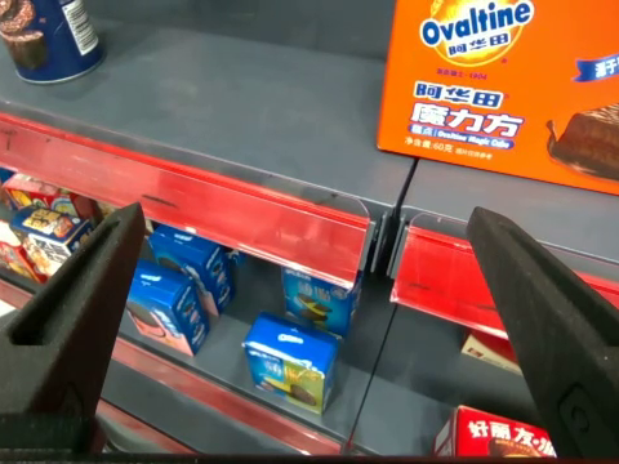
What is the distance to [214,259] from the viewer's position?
0.564m

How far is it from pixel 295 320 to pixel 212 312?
12.5cm

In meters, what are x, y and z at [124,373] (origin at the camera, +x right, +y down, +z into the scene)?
(-0.305, 0.233, 0.671)

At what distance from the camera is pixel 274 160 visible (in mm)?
241

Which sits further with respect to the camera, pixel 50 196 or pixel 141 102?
pixel 50 196

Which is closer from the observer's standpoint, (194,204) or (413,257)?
(413,257)

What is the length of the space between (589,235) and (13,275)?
81.1 centimetres

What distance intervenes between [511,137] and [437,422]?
43.0 centimetres

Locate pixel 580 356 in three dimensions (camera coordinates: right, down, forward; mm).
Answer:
(50, 23, 81)

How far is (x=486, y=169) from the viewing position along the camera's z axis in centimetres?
22.7

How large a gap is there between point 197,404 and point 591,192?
59.7 centimetres

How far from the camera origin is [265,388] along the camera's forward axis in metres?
0.539

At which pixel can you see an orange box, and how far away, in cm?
(552, 90), 19.0 cm

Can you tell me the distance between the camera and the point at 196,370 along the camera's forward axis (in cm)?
57.7

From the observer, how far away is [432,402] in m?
0.545

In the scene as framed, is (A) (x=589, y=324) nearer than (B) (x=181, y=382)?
Yes

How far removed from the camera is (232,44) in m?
0.335

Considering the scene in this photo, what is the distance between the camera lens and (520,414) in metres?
0.532
